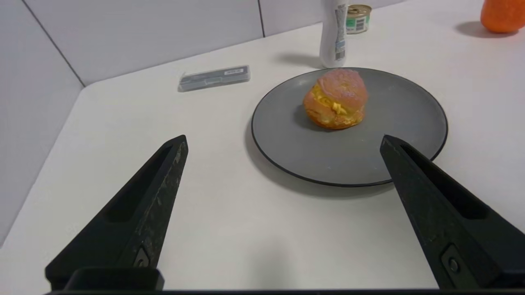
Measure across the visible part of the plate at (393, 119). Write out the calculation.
Real size ≈ 22.0 cm
Opposite edges: (250, 127), (447, 127)
Size in the image = 447 − 250 = 197 px
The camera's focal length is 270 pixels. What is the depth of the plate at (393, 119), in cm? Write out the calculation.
Depth = focal length × real size ÷ size in the image = 270 × 22.0 ÷ 197 = 30.2 cm
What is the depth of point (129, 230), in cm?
7.1
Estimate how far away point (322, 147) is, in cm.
31.1
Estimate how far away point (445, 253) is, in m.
0.079
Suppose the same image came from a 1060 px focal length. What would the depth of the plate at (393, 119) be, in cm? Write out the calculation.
Depth = focal length × real size ÷ size in the image = 1060 × 22.0 ÷ 197 = 118.4 cm
